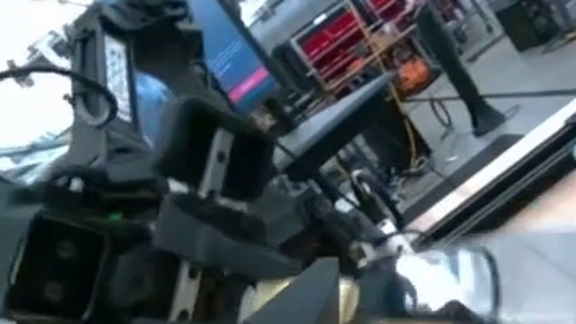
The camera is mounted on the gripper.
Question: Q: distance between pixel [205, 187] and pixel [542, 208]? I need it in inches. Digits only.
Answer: 15.6

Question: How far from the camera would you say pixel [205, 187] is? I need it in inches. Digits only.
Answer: 10.5

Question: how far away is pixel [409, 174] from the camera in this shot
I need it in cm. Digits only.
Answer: 366.8

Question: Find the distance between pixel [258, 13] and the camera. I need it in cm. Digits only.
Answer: 453.2

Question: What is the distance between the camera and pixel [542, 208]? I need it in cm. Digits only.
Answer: 51.6

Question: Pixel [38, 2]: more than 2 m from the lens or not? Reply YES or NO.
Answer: YES

